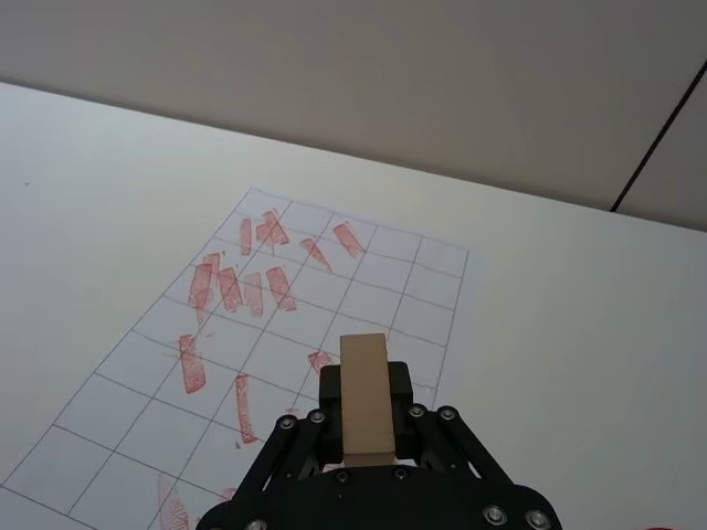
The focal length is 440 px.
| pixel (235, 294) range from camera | 12.6in |
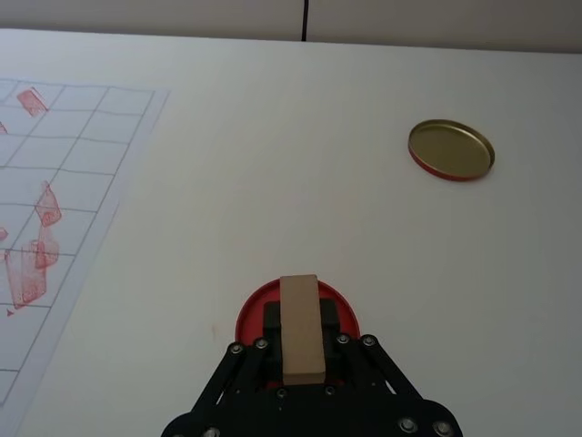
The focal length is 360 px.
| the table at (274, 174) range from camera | 10.6in |
